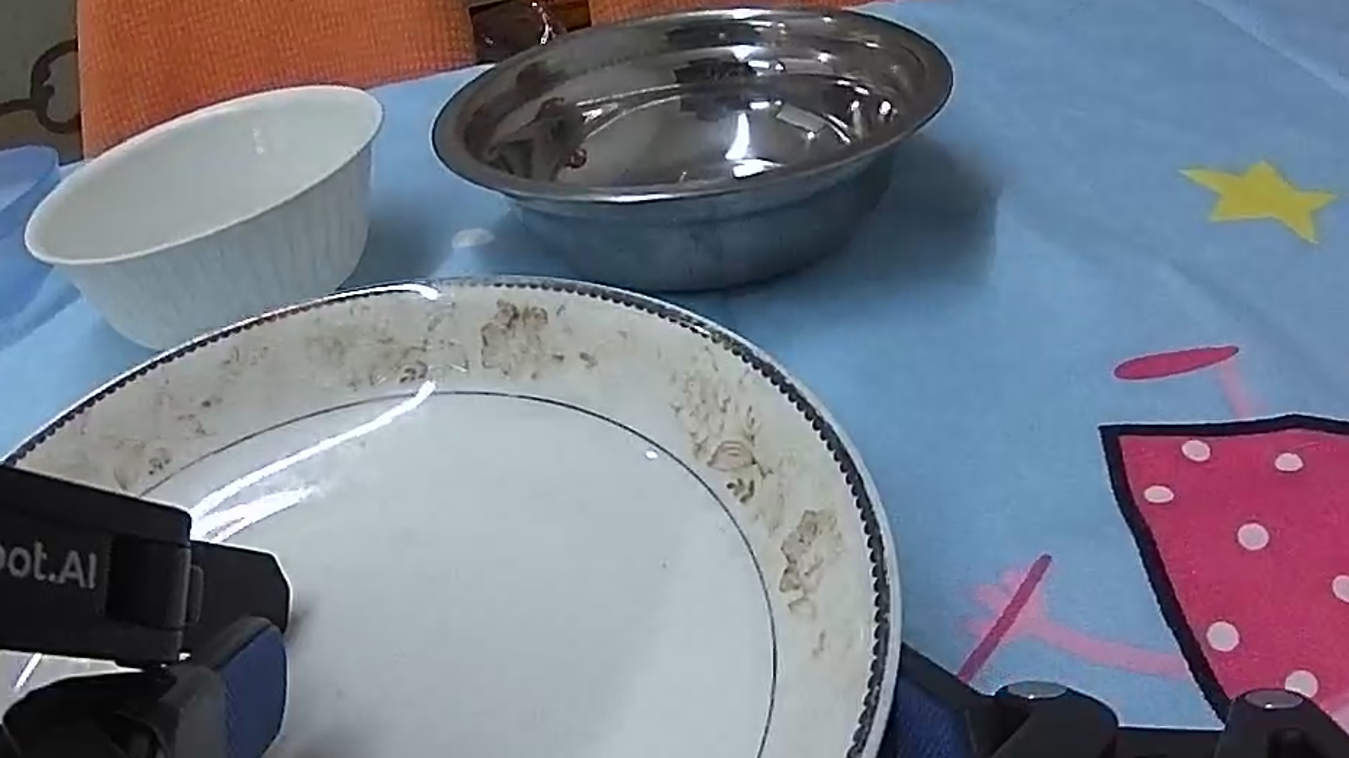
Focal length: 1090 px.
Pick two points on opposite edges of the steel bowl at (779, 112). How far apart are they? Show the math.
True span: about 11.3 cm
Edge pixels: (479, 184), (934, 114)
Span in pixels = sqrt((934 - 479)^2 + (184 - 114)^2) = 460 px
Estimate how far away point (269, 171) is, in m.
0.354
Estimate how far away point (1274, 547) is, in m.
0.171
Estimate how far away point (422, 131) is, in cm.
42.2
